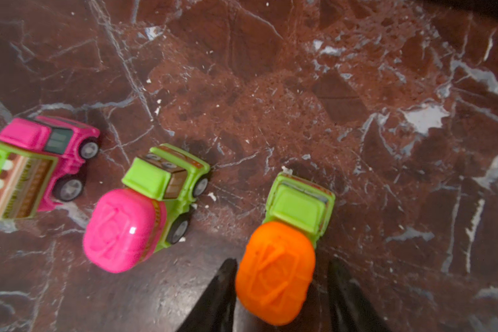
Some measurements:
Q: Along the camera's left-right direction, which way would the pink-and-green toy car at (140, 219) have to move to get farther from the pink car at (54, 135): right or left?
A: right
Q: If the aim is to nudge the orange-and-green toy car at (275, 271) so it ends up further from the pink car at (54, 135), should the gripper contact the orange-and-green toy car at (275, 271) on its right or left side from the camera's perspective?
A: left
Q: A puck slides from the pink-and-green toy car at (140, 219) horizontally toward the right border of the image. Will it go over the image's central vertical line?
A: yes
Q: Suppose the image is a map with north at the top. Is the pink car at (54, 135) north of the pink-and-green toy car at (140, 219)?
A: yes
